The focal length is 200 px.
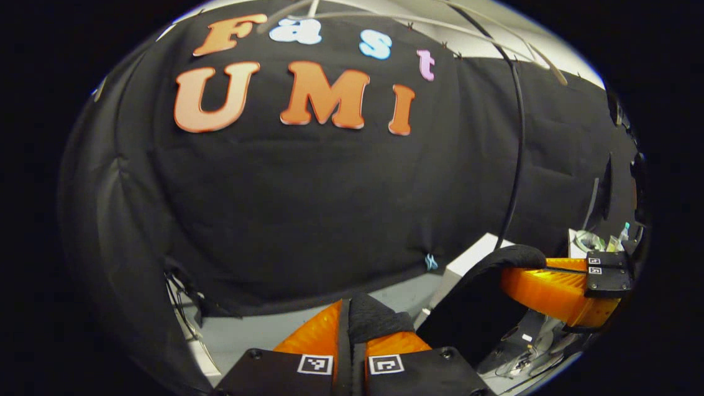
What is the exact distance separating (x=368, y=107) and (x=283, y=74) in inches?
13.36

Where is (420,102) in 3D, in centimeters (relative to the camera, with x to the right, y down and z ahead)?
(27.8, -44.6, 68.9)

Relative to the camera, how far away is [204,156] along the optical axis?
1.763ft

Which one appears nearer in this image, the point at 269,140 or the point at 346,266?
the point at 269,140

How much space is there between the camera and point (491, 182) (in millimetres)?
794

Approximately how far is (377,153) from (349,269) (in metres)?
0.63

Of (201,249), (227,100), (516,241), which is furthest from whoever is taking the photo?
(516,241)

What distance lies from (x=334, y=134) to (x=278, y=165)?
0.23 metres

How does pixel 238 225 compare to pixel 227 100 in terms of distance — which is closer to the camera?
pixel 227 100

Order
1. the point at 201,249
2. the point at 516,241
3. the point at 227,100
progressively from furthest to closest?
the point at 516,241 > the point at 201,249 > the point at 227,100

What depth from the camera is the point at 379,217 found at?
82.9 cm

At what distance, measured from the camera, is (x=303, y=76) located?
0.57 meters

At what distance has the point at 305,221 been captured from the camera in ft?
2.50

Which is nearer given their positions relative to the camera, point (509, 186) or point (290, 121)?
point (290, 121)

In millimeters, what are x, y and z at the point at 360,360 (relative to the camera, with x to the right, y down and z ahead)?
(4, 82, 60)

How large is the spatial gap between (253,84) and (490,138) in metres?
1.04

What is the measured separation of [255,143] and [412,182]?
2.047 ft

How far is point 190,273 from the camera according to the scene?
0.67m

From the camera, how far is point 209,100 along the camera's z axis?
1.513ft

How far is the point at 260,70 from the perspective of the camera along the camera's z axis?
500mm

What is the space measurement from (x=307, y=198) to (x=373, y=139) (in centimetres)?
34.7

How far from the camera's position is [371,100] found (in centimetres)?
65.9

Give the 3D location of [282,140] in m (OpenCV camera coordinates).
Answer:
(-0.237, -0.226, 0.629)
